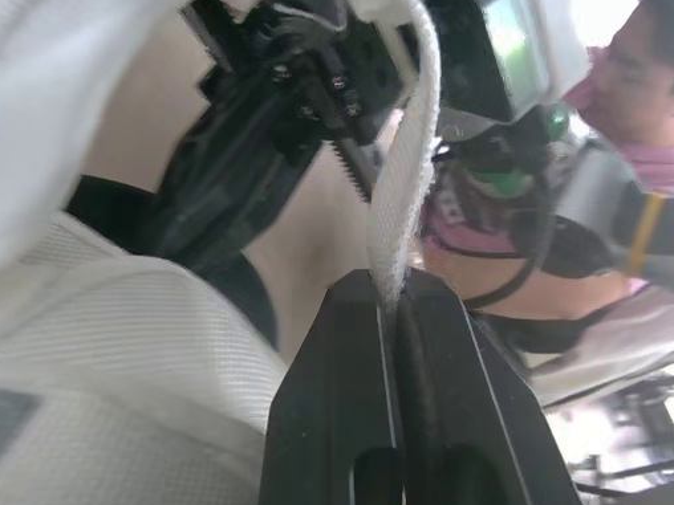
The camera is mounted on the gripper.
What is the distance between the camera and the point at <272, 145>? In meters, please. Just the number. 0.155
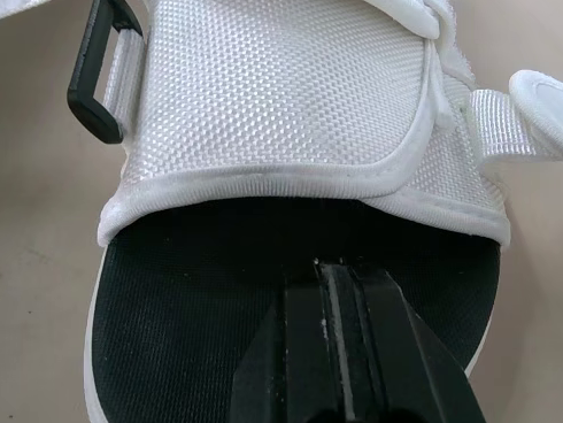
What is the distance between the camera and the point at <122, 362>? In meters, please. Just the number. 0.088
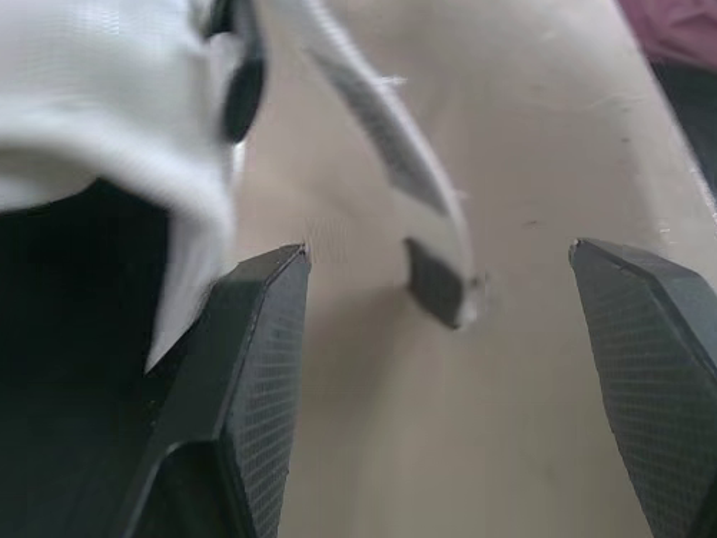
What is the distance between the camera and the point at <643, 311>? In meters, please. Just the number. 0.073
